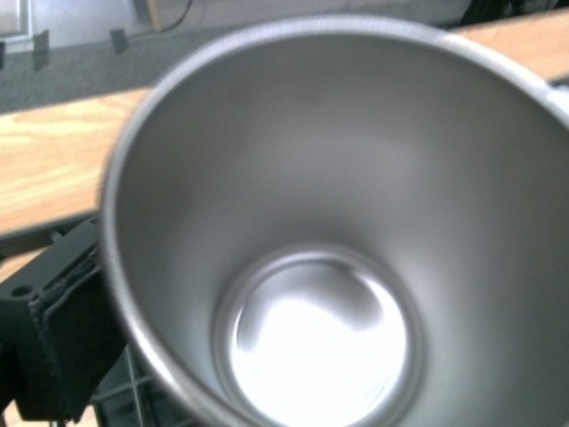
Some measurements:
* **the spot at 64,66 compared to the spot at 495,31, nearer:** the spot at 495,31
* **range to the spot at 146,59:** 1.35 metres
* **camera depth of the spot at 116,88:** 1.27 metres
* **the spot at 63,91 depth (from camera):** 1.25 metres
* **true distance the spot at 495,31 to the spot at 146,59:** 1.26 metres
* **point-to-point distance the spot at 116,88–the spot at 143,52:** 0.19 metres
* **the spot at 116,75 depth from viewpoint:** 1.30 metres
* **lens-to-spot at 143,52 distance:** 1.37 metres
